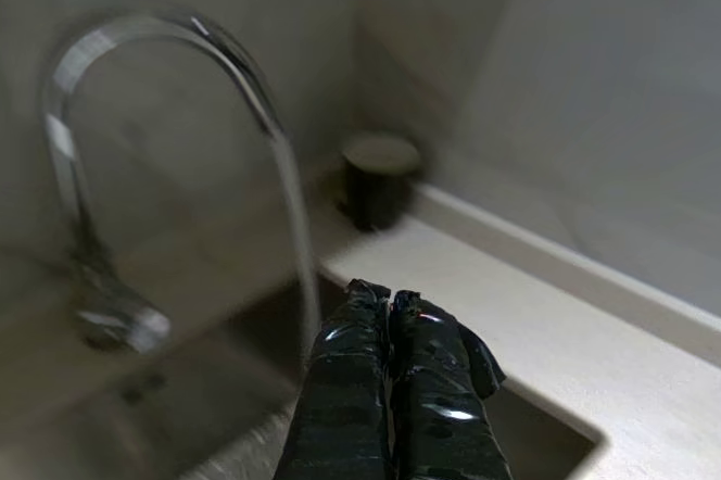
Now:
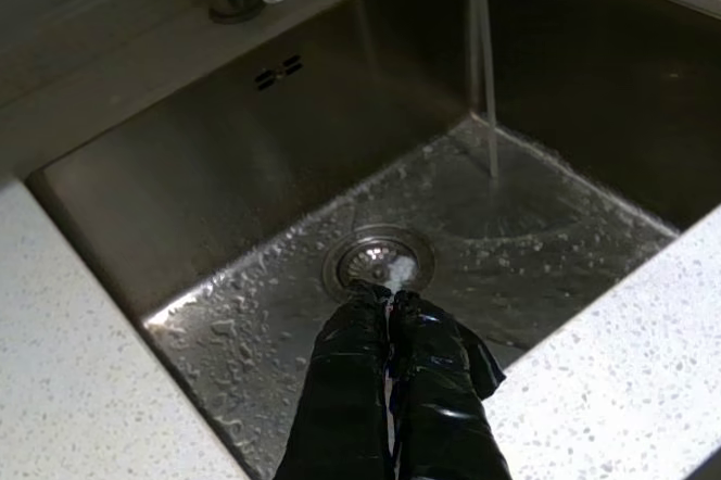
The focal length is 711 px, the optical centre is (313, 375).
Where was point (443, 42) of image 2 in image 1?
[284, 349]
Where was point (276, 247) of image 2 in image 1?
out of view
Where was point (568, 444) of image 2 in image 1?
out of view
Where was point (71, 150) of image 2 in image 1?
out of view
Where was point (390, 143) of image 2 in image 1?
[239, 427]
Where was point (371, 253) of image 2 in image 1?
out of view
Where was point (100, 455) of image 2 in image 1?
out of view
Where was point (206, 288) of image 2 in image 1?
out of view
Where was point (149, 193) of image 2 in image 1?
out of view
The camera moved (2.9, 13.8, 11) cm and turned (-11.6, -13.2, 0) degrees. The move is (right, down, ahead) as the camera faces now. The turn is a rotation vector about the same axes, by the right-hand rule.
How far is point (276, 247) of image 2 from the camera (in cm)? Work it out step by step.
Match in image 1: out of view, so can't triangulate
Depth: about 75.5 cm
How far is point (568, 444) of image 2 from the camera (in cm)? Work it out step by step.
Match in image 1: out of view, so can't triangulate
Depth: about 34.3 cm
